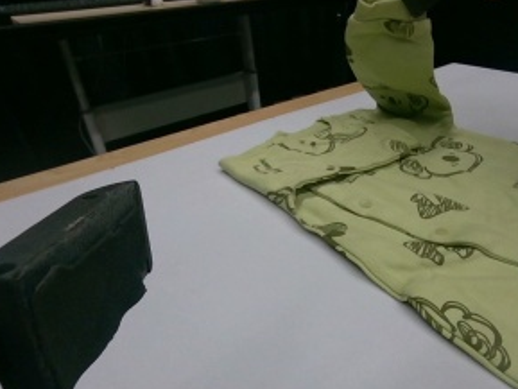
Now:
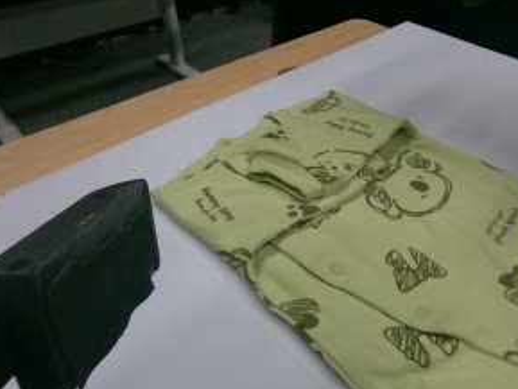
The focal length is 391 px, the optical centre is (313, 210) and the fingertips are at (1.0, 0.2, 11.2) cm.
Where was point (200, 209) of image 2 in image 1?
[256, 170]
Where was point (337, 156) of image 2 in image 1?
[376, 139]
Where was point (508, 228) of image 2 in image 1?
out of view
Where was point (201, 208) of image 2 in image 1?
[257, 170]
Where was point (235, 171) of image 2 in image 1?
[288, 148]
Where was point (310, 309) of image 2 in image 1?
[340, 228]
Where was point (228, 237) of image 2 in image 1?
[275, 183]
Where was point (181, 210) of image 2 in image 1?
[241, 171]
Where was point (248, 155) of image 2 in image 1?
[300, 140]
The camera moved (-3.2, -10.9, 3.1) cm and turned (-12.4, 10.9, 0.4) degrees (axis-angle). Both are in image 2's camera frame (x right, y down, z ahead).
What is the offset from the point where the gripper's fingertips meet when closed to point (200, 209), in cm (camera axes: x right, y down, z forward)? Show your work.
Match in image 1: (256, 170)
Lens distortion: small
With the camera's turn undone = (256, 170) rotated by (12.4, -10.9, -0.4) degrees = (171, 77)
Disparity in y = 77 - 209 = -132 px
Pixels from centre = 77 - 210 = -133 px
Depth = (focal length × move down - pixels from centre × move ahead) / disparity = (391 × (-10.9) - (-133) × 3.1) / (-132) = (-4261.9 - (-412.3)) / (-132) = -3849.6 / (-132) = 29.2 cm
Right of the camera = (x - centre x) × depth / focal length = (200 - 313) × 29.2 / 391 = -8.4 cm
Down from the camera = (y - centre y) × depth / focal length = (209 - 210) × 29.2 / 391 = -0.1 cm
From the fingertips = (right, down, depth) - fingertips = (-8.4, -0.1, 29.2) - (1.0, 0.2, 11.2) = (-9.4, -0.3, 18.0) cm
If I closed now, would that point be between the fingertips? no
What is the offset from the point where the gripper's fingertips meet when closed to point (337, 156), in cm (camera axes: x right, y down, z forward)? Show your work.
Match in image 1: (376, 139)
Lens distortion: small
With the camera's turn undone = (376, 139) rotated by (12.4, -10.9, -0.4) degrees = (302, 48)
Disparity in y = 48 - 156 = -108 px
Pixels from centre = 48 - 210 = -162 px
Depth = (focal length × move down - pixels from centre × move ahead) / disparity = (391 × (-10.9) - (-162) × 3.1) / (-108) = (-4261.9 - (-502.2)) / (-108) = -3759.7 / (-108) = 34.8 cm
Right of the camera = (x - centre x) × depth / focal length = (337 - 313) × 34.8 / 391 = 2.1 cm
Down from the camera = (y - centre y) × depth / focal length = (156 - 210) × 34.8 / 391 = -4.8 cm
From the fingertips = (right, down, depth) - fingertips = (2.1, -4.8, 34.8) - (1.0, 0.2, 11.2) = (1.1, -5.0, 23.6) cm
If I closed now, would that point be between the fingertips? no
